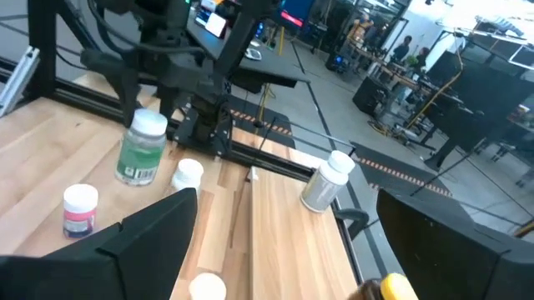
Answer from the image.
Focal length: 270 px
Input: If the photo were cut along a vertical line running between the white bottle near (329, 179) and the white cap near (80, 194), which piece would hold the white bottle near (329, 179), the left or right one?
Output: right
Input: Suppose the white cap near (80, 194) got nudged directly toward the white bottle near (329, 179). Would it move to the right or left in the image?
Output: right
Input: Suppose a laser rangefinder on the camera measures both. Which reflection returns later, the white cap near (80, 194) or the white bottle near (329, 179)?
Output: the white bottle
